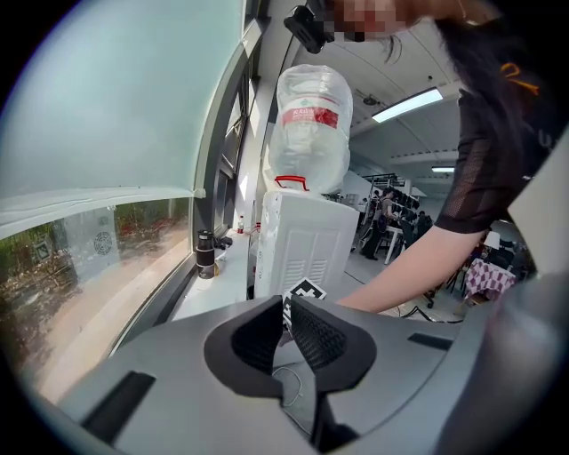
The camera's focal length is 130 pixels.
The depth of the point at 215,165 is 67.6 centimeters.
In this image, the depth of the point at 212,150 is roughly 64.9 centimeters.
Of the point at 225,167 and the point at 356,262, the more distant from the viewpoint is the point at 356,262.
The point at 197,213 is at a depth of 70.1 centimeters.
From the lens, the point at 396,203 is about 299.9 centimeters away.
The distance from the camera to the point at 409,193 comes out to 343.7 centimeters.
